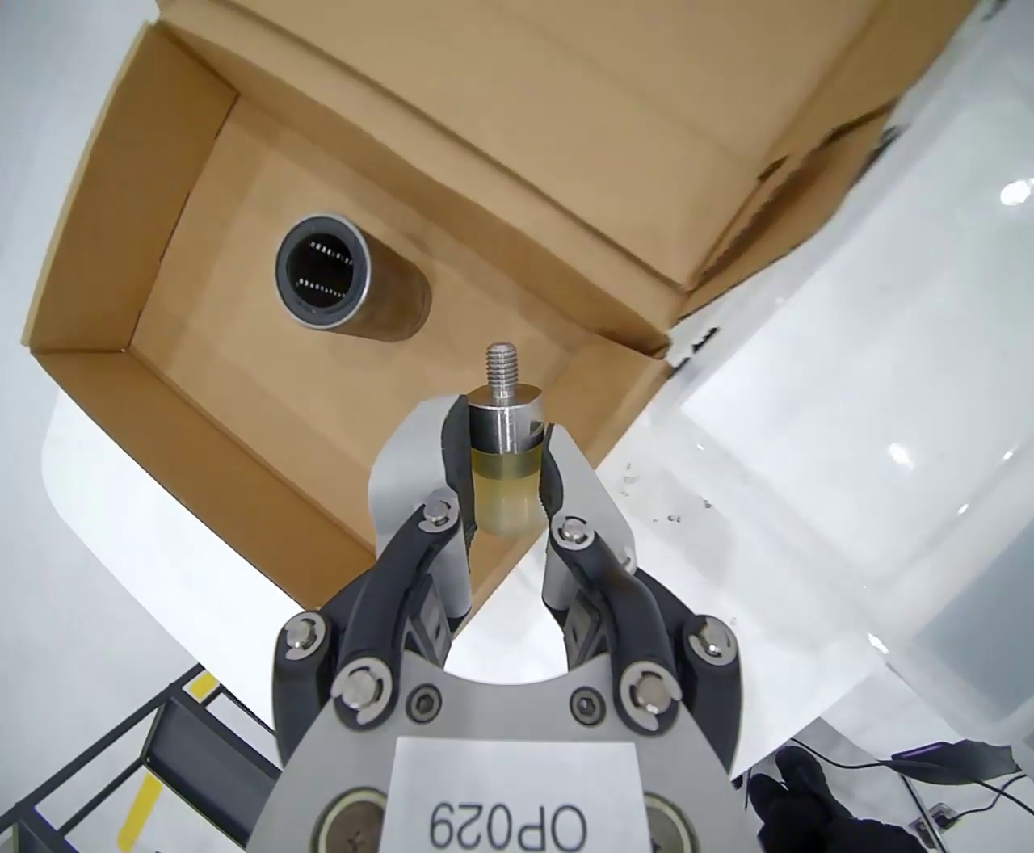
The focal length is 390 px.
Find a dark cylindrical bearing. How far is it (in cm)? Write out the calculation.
Pixel: (339, 279)
Endpoints: (282, 243), (415, 331)
Size in pixels = √((415 − 282)² + (331 − 243)²) = 159 px
Real size ≈ 8.0 cm
Distance = focal length × real size ÷ size in pixels = 390 × 8.0 ÷ 159 = 19.6 cm
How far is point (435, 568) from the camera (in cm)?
8.3
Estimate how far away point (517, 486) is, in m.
0.122
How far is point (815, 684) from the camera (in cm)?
22.9
